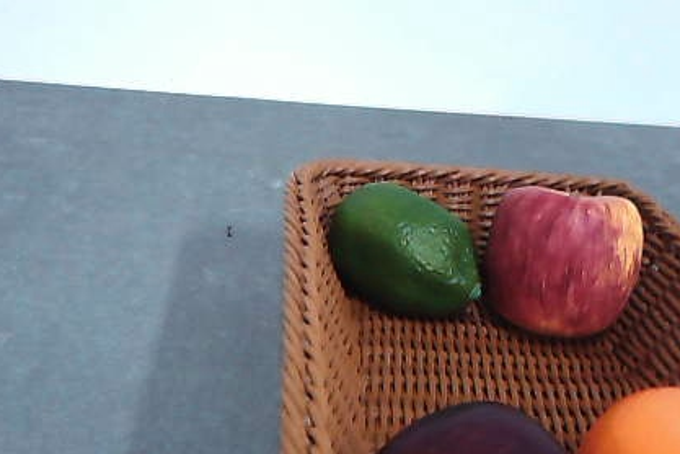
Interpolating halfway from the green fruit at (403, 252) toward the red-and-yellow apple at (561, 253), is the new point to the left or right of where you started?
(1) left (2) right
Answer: 2
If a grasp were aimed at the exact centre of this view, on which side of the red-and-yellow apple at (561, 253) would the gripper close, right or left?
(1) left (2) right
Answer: 1
